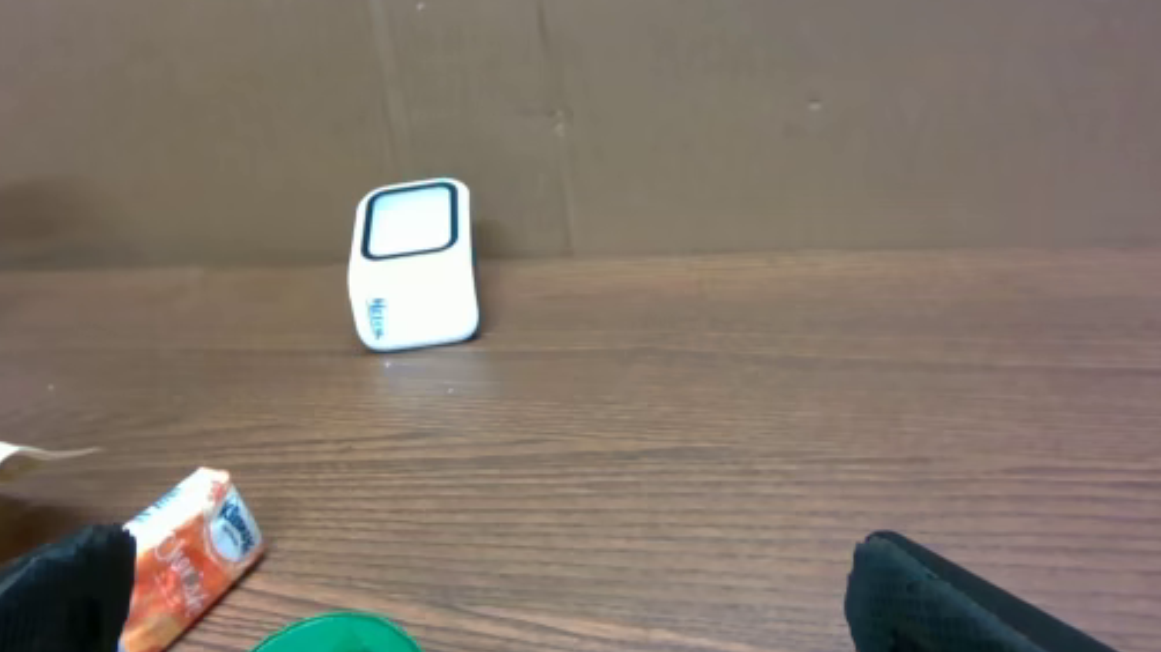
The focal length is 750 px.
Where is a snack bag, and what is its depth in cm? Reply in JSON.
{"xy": [200, 539], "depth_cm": 33.6}
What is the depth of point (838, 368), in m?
0.441
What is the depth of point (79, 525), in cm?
41.7
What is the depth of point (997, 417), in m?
0.381
